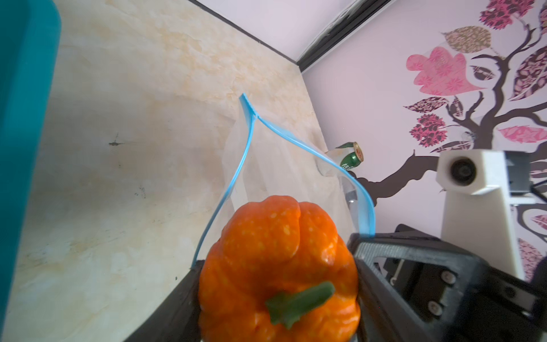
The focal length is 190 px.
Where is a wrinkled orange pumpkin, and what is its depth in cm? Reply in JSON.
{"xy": [280, 253], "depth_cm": 7.4}
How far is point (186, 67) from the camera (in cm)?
32.5
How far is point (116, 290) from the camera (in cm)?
18.0
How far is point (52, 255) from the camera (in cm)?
15.9
